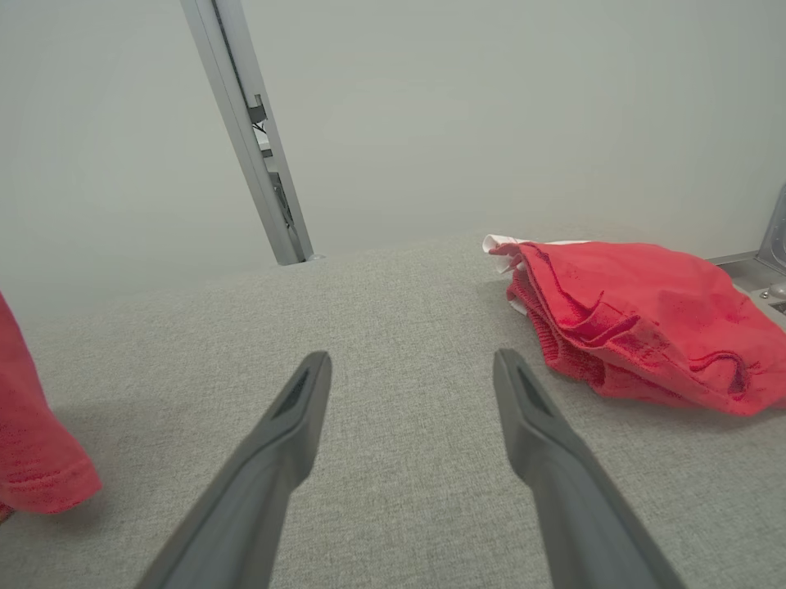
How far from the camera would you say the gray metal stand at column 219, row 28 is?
53.4 cm
